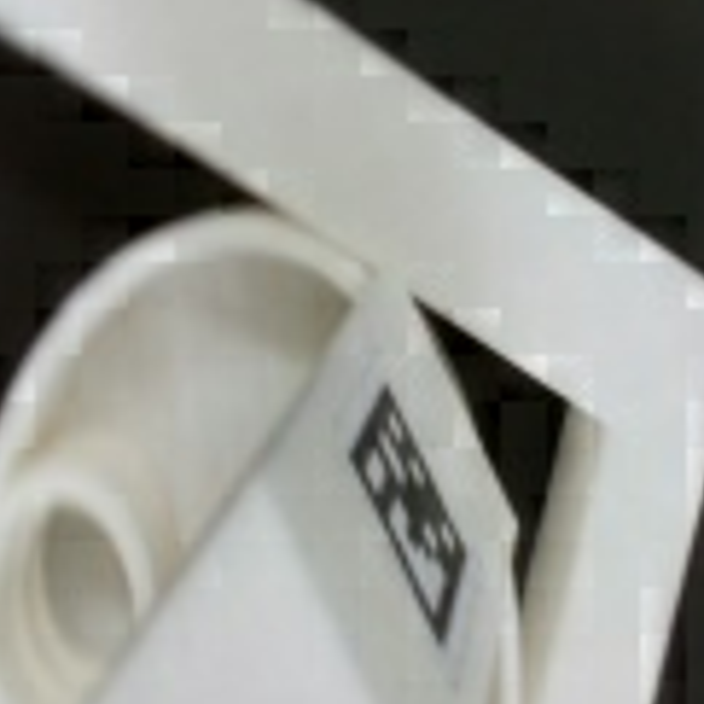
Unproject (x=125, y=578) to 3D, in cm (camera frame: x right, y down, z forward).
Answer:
(-4.5, 2.6, 19.0)

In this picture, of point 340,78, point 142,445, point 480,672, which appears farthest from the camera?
point 142,445

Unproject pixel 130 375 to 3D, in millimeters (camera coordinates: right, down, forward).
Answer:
(-42, 3, 185)

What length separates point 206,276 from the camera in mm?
175

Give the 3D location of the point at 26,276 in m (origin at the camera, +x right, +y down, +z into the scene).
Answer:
(-0.064, -0.008, 0.193)

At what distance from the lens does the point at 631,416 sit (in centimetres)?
16.4

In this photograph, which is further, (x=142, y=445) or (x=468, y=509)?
(x=142, y=445)

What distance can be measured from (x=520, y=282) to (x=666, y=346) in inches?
1.11

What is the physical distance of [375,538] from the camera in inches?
4.66

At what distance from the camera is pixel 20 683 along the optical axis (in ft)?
0.570

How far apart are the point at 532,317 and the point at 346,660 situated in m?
0.072

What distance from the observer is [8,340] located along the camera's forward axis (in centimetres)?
19.5

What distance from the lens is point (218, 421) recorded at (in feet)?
0.617

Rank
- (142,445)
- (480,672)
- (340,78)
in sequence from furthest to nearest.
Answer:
(142,445) → (340,78) → (480,672)

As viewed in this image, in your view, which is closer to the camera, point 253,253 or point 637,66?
point 253,253

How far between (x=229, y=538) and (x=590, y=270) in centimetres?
8.4

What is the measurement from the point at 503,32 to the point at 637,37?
2.8cm

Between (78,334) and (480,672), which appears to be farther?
(78,334)

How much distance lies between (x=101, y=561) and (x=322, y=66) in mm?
74

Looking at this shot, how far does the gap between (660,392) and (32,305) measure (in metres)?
0.124

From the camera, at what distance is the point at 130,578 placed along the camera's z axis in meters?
0.173

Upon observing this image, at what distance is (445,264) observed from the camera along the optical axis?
0.162 meters

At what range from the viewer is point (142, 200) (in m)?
0.192
